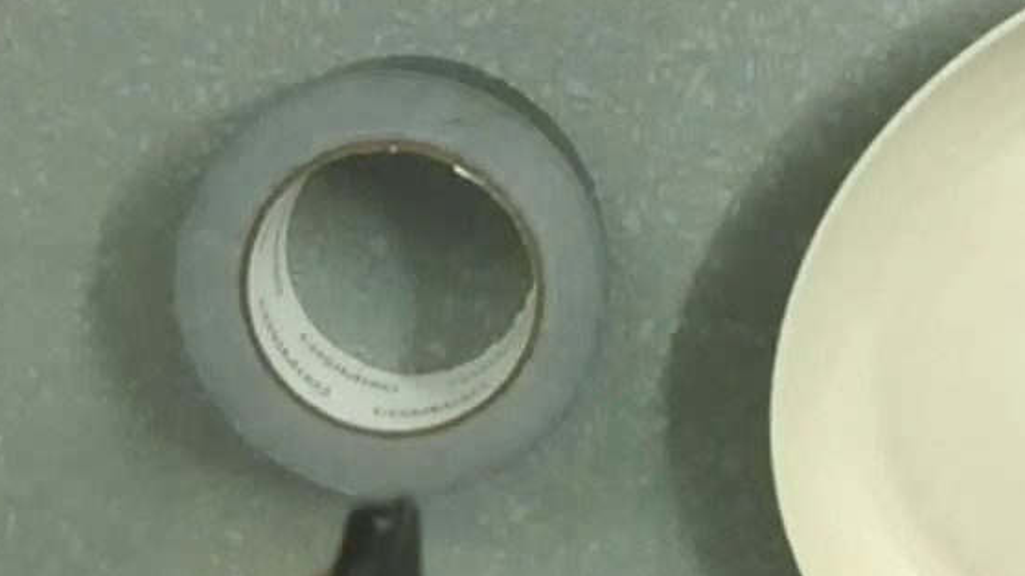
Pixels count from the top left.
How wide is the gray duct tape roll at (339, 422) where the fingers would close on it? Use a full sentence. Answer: The gray duct tape roll at (339, 422) measures 4.7 inches across.
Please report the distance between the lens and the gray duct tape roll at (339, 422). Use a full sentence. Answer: The distance between the lens and the gray duct tape roll at (339, 422) is 14.9 inches.
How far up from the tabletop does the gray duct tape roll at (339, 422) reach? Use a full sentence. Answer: In this pose, the height of the gray duct tape roll at (339, 422) is 2.1 inches.
